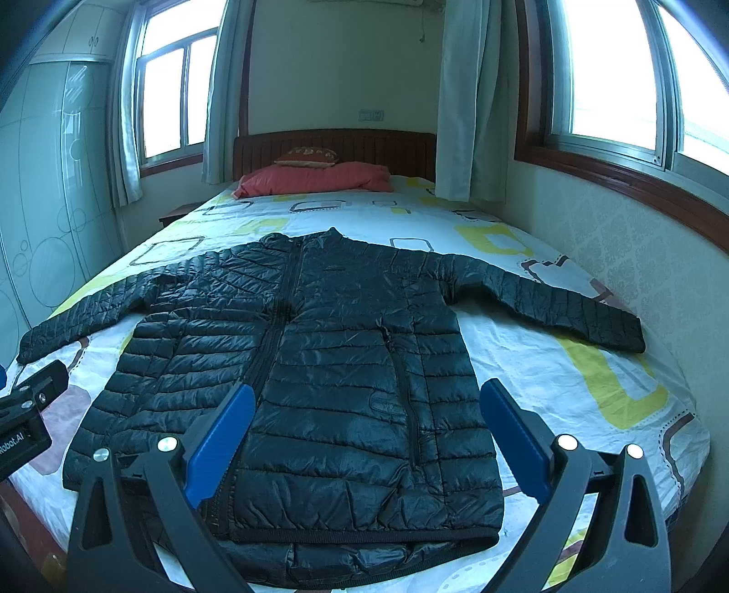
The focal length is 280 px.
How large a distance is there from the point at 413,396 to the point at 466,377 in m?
0.067

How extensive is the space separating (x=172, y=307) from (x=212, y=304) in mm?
79

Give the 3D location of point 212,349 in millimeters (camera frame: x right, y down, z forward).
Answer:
(-191, 53, 300)

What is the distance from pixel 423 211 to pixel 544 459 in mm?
1075

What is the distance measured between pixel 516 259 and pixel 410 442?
60.9 centimetres

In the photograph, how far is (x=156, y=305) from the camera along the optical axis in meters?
0.367

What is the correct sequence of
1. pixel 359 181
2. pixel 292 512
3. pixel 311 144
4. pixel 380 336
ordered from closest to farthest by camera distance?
pixel 292 512
pixel 380 336
pixel 359 181
pixel 311 144

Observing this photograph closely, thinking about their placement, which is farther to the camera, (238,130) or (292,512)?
(238,130)

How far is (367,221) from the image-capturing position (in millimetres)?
880

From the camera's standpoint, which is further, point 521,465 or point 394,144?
point 394,144

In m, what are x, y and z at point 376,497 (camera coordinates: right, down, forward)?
(0.005, 0.144, 0.175)

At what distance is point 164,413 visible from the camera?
0.211 m

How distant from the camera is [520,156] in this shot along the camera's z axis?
827mm

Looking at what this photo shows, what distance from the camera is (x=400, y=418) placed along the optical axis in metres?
0.243

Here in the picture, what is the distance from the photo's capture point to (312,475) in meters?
0.183

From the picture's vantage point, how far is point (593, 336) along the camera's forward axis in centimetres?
35.8

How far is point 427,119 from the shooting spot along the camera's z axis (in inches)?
65.14
